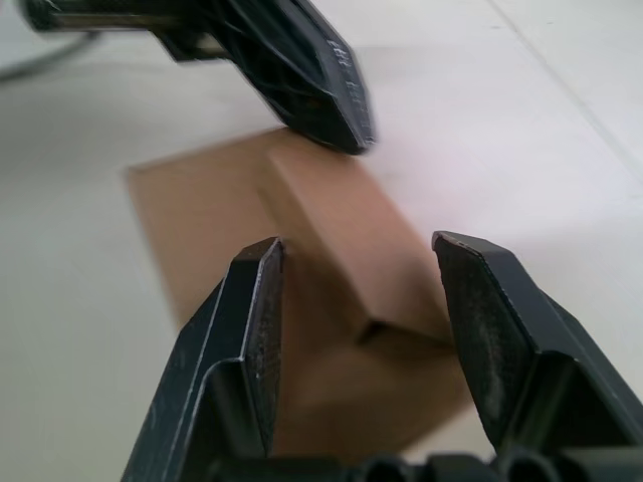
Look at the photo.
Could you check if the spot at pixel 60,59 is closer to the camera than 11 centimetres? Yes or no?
No

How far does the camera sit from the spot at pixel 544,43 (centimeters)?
29.3

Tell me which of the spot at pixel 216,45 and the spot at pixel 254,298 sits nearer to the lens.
spot at pixel 254,298

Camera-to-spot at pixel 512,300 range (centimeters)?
6.5

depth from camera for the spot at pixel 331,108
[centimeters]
11.1

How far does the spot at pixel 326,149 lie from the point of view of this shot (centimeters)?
11.9

